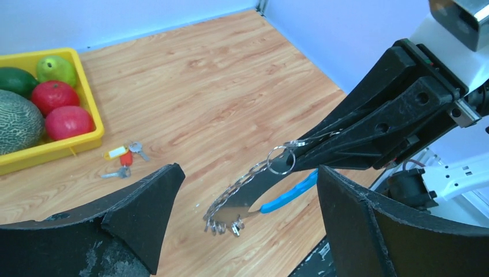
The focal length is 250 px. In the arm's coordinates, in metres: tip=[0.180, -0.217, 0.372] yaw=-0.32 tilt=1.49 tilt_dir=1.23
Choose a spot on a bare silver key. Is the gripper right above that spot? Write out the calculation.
Bare silver key: at (123, 173)
Going straight down, the gripper lands at: (200, 262)
Error right in the image ~ -0.171 m
Error up in the image ~ 0.153 m
Image right, in the arm's axes = (cos(yaw), sin(yaw)) = (cos(-0.32), sin(-0.32)) = (0.949, -0.315)
Image up, in the arm's axes = (-sin(yaw), cos(yaw)) = (0.315, 0.949)
Move = error right * image right + error up * image up = -0.171 * (0.949, -0.315) + 0.153 * (0.315, 0.949) = (-0.114, 0.199) m
New position = tip + move = (0.180, -0.217) + (-0.114, 0.199) = (0.066, -0.018) m
Length of the move = sqrt((-0.114)**2 + 0.199**2) = 0.229 m
Lined up (within 0.02 m)? 0.229 >= 0.02, so no
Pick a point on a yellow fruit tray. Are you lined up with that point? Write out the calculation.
Yellow fruit tray: at (51, 150)
Going straight down, the gripper lands at: (200, 262)
Error right in the image ~ -0.279 m
Error up in the image ~ 0.156 m
Image right, in the arm's axes = (cos(yaw), sin(yaw)) = (cos(-0.32), sin(-0.32)) = (0.949, -0.315)
Image up, in the arm's axes = (-sin(yaw), cos(yaw)) = (0.315, 0.949)
Move = error right * image right + error up * image up = -0.279 * (0.949, -0.315) + 0.156 * (0.315, 0.949) = (-0.216, 0.236) m
New position = tip + move = (0.180, -0.217) + (-0.216, 0.236) = (-0.036, 0.019) m
Length of the move = sqrt((-0.216)**2 + 0.236**2) = 0.320 m
Lined up (within 0.02 m)? 0.320 >= 0.02, so no
